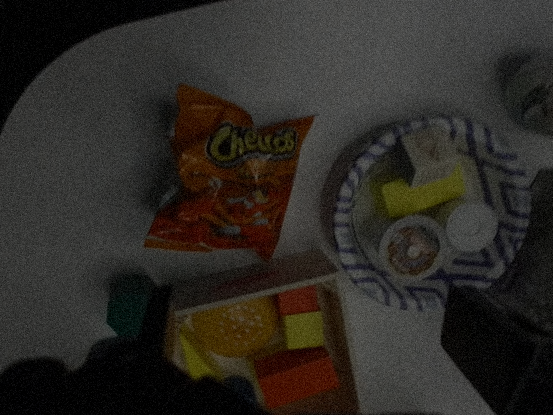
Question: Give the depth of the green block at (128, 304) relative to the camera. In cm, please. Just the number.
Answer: 38.3

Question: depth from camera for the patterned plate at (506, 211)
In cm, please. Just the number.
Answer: 40.1

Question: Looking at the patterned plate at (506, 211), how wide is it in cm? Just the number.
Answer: 16.0

